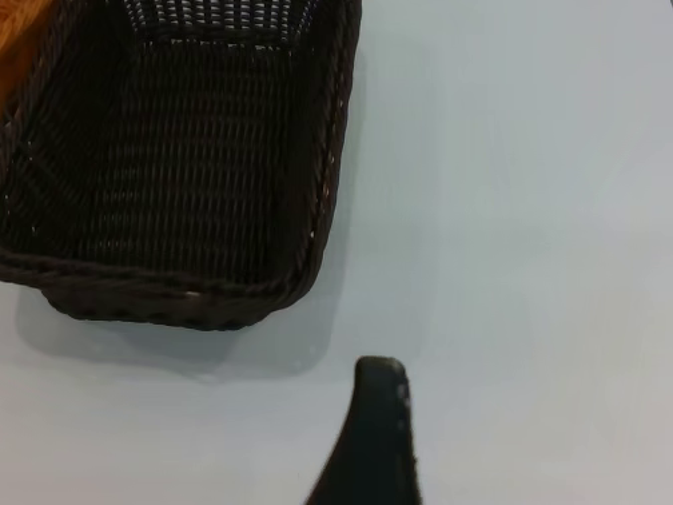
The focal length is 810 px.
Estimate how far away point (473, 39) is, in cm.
66.1
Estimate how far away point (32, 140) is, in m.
0.50
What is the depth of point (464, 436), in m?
0.48
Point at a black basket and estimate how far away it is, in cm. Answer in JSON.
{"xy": [183, 119], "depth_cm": 60.8}
